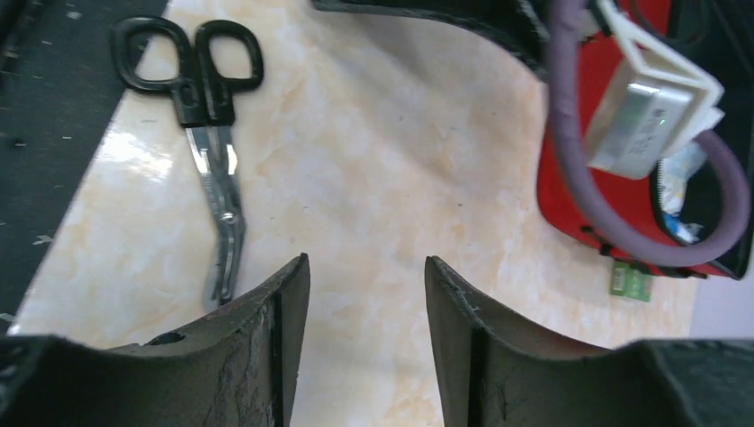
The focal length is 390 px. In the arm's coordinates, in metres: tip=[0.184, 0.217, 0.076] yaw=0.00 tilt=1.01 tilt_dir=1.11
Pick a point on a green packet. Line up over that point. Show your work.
Green packet: pixel (629, 280)
Spot straight below the gripper: (294, 253)
Error right in the picture ~ 0.361 m
Error up in the picture ~ -0.046 m
Picture right, in the arm's axes = (cos(yaw), sin(yaw)) = (cos(0.00), sin(0.00)) = (1.000, 0.000)
Picture up, in the arm's axes = (-sin(yaw), cos(yaw)) = (0.000, 1.000)
Move = error right * picture right + error up * picture up = 0.361 * (1.000, 0.000) + (-0.046) * (0.000, 1.000) = (0.361, -0.046) m
Goal = tip + move = (0.184, 0.217) + (0.361, -0.046) = (0.545, 0.171) m
Distance to move = sqrt(0.361**2 + (-0.046)**2) = 0.364 m
Lined up already (within 0.02 m)? 0.364 >= 0.02, so no
